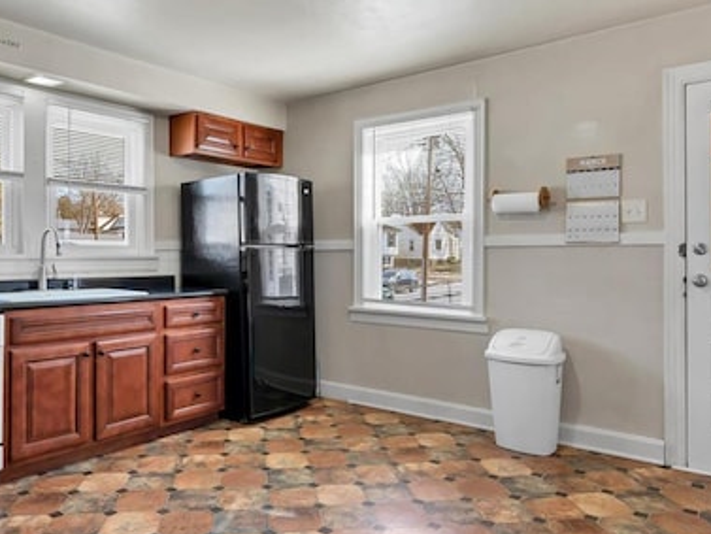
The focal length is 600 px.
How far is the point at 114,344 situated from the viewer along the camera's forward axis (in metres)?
3.24

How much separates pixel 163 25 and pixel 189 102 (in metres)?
0.90

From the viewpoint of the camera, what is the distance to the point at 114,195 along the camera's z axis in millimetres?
3964

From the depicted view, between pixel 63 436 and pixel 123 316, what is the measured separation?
2.31 ft

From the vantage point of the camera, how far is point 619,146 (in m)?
3.37

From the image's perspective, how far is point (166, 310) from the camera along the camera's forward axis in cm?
356

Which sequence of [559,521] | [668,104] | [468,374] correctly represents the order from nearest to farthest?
1. [559,521]
2. [668,104]
3. [468,374]

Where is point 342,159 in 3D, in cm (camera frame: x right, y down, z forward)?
(-11, -81, 449)

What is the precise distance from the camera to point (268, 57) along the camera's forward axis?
3670 millimetres

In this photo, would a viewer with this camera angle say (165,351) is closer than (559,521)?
No

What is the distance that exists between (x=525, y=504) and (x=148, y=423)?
81.8 inches

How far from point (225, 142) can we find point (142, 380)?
1825mm

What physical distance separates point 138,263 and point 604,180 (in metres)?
2.98

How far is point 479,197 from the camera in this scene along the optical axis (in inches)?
151

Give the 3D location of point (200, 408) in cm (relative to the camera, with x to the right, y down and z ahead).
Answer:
(-99, 90, 374)

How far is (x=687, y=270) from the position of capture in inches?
125

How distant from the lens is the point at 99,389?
3.15 meters

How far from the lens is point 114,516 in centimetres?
245

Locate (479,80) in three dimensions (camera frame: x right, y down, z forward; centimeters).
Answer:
(78, -118, 384)

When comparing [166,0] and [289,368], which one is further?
[289,368]

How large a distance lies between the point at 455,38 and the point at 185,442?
2.80 metres

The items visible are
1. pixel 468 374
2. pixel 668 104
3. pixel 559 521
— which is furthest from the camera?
pixel 468 374
